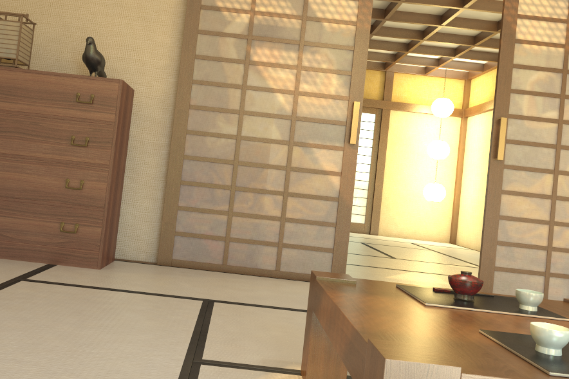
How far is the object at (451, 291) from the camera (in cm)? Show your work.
Opposite edges: (432, 290), (493, 295)
Physical span ≈ 19.7 cm
Span in the image = √((493 − 432)² + (295 − 290)²) = 61 px
Focal length ≈ 570 px
Depth = focal length × physical span / span in the image = 570 × 19.7 / 61 = 184.1 cm
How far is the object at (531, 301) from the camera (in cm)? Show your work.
Opposite edges: (515, 295), (543, 295)
Physical span ≈ 8.2 cm
Span in the image = 543 − 515 = 28 px
Depth = focal length × physical span / span in the image = 570 × 8.2 / 28 = 166.9 cm
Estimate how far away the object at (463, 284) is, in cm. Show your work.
Opposite edges: (449, 283), (483, 283)
Physical span ≈ 10.3 cm
Span in the image = 483 − 449 = 34 px
Depth = focal length × physical span / span in the image = 570 × 10.3 / 34 = 172.7 cm
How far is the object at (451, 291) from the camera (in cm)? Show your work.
Opposite edges: (432, 289), (493, 295)
Physical span ≈ 19.6 cm
Span in the image = √((493 − 432)² + (295 − 289)²) = 61 px
Depth = focal length × physical span / span in the image = 570 × 19.6 / 61 = 183.1 cm
